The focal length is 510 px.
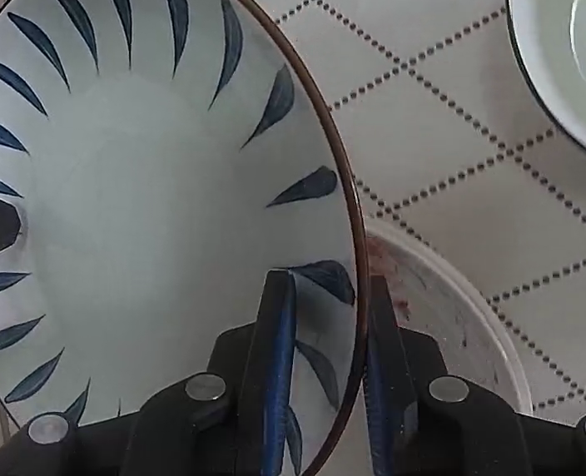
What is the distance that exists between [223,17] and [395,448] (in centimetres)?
10.4

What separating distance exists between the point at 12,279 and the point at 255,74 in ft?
0.461

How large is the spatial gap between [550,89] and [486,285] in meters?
0.100

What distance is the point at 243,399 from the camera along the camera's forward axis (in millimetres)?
80

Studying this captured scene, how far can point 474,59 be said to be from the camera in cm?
20.3

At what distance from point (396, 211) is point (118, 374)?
0.140 metres

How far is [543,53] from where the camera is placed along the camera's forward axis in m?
0.145

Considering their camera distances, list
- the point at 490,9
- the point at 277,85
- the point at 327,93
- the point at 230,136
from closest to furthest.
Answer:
1. the point at 277,85
2. the point at 230,136
3. the point at 490,9
4. the point at 327,93

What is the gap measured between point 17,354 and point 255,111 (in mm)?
146

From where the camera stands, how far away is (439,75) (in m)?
0.213

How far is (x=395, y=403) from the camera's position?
0.257ft

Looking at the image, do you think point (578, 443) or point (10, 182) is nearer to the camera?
point (578, 443)

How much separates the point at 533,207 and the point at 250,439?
0.562 feet

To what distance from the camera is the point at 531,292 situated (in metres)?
0.206

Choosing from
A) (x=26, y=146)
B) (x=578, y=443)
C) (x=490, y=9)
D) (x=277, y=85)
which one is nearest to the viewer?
(x=578, y=443)

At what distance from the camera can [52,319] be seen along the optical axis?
19.1 cm

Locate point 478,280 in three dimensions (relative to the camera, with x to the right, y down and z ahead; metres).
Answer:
(0.082, 0.021, 0.218)

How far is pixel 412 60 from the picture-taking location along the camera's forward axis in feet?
0.720

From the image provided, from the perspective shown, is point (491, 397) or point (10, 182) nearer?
point (491, 397)

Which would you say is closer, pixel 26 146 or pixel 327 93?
pixel 26 146

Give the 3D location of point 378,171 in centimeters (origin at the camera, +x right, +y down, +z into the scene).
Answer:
(4.0, -3.0, 23.5)

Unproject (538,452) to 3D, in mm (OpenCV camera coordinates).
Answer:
(37, 35, 69)

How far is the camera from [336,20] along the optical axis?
0.234 m
